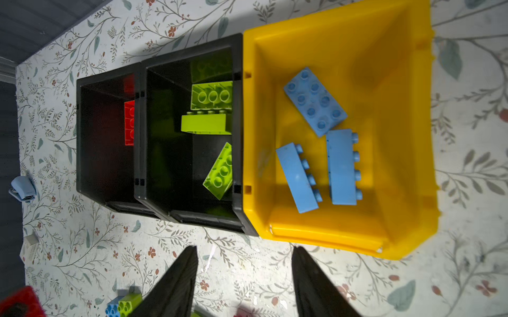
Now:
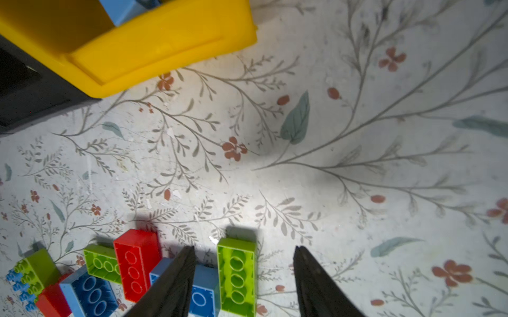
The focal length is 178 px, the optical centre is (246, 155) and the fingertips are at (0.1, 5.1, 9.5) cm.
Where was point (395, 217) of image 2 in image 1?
out of view
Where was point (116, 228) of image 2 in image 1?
[217, 307]
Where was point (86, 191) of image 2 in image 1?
[201, 268]
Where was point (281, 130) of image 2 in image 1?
[388, 296]
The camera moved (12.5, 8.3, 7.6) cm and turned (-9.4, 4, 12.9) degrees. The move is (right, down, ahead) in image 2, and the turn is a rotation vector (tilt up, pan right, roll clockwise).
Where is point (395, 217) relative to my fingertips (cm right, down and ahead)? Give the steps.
In image 1: out of view, so can't triangulate
Depth ≈ 11.9 cm
Right of the camera ≈ 10.0 cm
Down from the camera ≈ 3.9 cm
From the fingertips = (right, down, depth) - fingertips = (10.0, 3.9, 11.9) - (0.1, 5.1, 9.5) = (9.9, -1.2, 2.4) cm
Would the fingertips close on that exact spot? no
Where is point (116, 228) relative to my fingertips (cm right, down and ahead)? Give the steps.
In image 1: (217, 307)
Lens distortion: small
Corrected for the turn = (217, 307) rotated by (9.4, -4, -12.9) degrees = (236, 267)
Parallax in x = 236 - 116 = 120 px
Pixels from centre = 236 - 246 = -10 px
Depth = (focal length × move right - pixels from centre × move ahead) / parallax = (178 × 12.5 - (-10) × 7.6) / 120 = (2225 - (-76)) / 120 = 2301 / 120 = 19.2 cm
Right of the camera ≈ -14.0 cm
Down from the camera ≈ 7.4 cm
From the fingertips = (right, down, depth) - fingertips = (-14.0, 7.4, 19.2) - (0.1, 5.1, 9.5) = (-14.1, 2.3, 9.7) cm
Would the fingertips close on that exact spot? no
